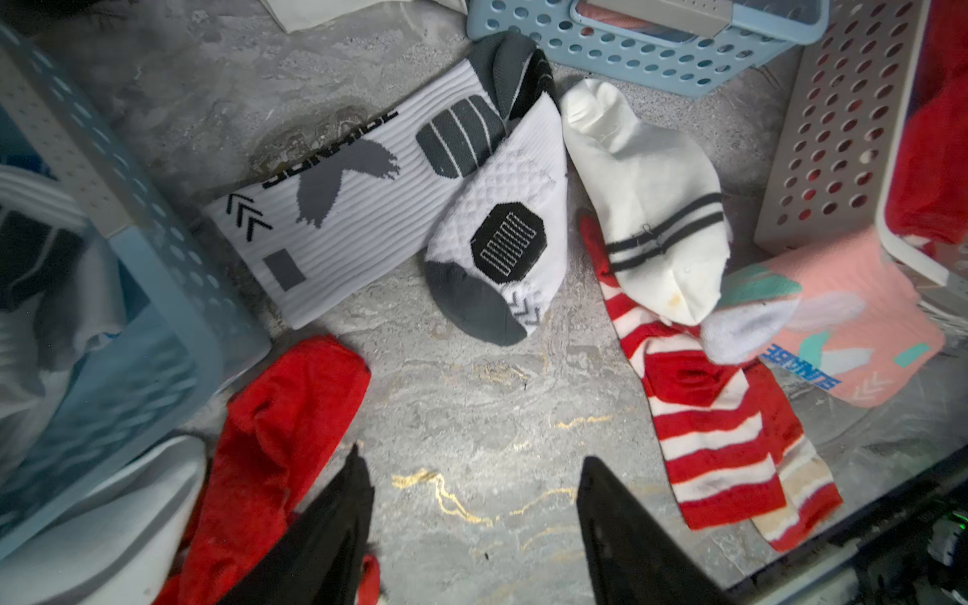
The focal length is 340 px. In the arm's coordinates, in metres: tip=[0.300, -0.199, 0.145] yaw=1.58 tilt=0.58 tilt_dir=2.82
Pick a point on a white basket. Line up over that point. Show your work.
White basket: at (828, 187)
Where the gripper would land: (435, 383)
Gap right in the image: about 0.265 m
Gap up in the image: about 0.124 m
Image right, in the arm's axes = (cos(yaw), sin(yaw)) = (cos(1.58), sin(1.58)) = (-0.009, 1.000)
Image up, in the arm's axes = (-sin(yaw), cos(yaw)) = (-1.000, -0.009)
Move = gap right * image right + gap up * image up = 0.265 * (-0.009, 1.000) + 0.124 * (-1.000, -0.009) = (-0.126, 0.264) m
Goal = tip + move = (0.300, -0.199) + (-0.126, 0.264) = (0.174, 0.065) m
Distance to move = sqrt((-0.126)^2 + 0.264^2) = 0.293 m
Lined up before the move (within 0.02 m)? 0.293 >= 0.02, so no
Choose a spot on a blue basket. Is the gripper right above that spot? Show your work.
Blue basket: at (683, 64)
Where the gripper would land: (435, 383)
Gap right in the image: about 0.165 m
Gap up in the image: about 0.203 m
Image right, in the arm's axes = (cos(yaw), sin(yaw)) = (cos(1.58), sin(1.58)) = (-0.009, 1.000)
Image up, in the arm's axes = (-sin(yaw), cos(yaw)) = (-1.000, -0.009)
Move = gap right * image right + gap up * image up = 0.165 * (-0.009, 1.000) + 0.203 * (-1.000, -0.009) = (-0.204, 0.163) m
Goal = tip + move = (0.300, -0.199) + (-0.204, 0.163) = (0.096, -0.036) m
Distance to move = sqrt((-0.204)^2 + 0.163^2) = 0.261 m
Lined up (within 0.02 m)? 0.261 >= 0.02, so no
